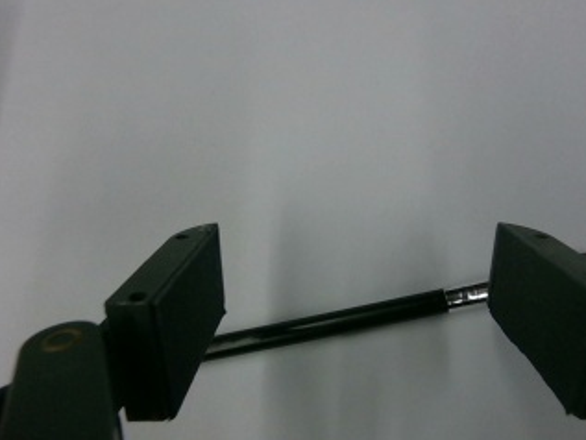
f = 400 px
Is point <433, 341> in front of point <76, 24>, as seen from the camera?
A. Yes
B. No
A
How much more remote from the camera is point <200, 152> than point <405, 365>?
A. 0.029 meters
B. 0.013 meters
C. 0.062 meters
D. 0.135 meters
A
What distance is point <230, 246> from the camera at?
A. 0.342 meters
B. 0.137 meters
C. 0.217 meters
B
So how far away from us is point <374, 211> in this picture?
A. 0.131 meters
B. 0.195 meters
A
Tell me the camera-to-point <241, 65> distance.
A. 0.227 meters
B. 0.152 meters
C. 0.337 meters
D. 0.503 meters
B
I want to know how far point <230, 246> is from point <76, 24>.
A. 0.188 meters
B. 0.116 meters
B
